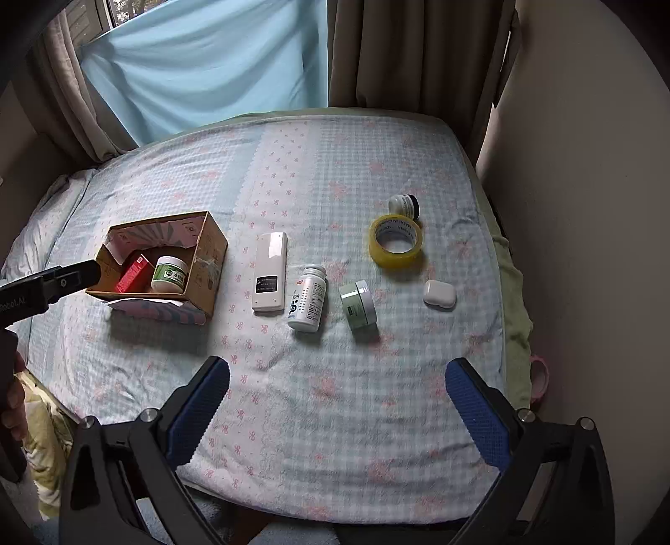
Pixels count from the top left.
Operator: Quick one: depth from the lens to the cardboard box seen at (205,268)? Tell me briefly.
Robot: About 37.8 cm from the camera.
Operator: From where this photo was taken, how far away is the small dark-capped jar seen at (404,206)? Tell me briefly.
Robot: Depth: 43.7 cm.
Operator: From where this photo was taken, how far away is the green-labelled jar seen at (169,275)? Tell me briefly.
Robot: 36.5 cm or so.
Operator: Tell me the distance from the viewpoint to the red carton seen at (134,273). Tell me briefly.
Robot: Roughly 38.6 cm.
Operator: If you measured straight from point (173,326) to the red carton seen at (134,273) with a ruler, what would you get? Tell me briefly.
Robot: Around 14.6 cm, point to point.
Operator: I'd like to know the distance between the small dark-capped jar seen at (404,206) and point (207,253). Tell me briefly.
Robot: About 35.2 cm, straight-line.
